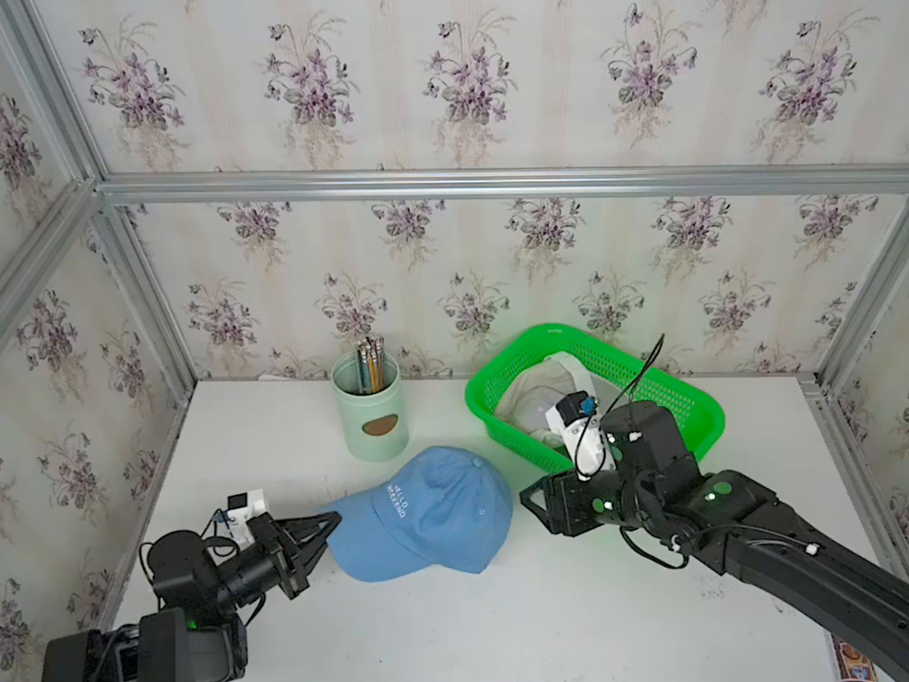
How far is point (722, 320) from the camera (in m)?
1.20
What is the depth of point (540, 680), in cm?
88.0
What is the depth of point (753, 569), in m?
0.55
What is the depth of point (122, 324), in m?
1.06
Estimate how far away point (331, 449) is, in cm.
111.3
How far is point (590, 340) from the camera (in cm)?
118.9
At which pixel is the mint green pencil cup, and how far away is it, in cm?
(377, 425), 103.4 cm
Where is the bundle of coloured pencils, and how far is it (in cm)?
(370, 353), 102.5 cm
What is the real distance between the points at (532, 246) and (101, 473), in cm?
74.3
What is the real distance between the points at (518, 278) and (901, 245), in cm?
59.2
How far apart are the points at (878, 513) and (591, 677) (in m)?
0.58
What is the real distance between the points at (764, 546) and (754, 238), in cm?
71.1
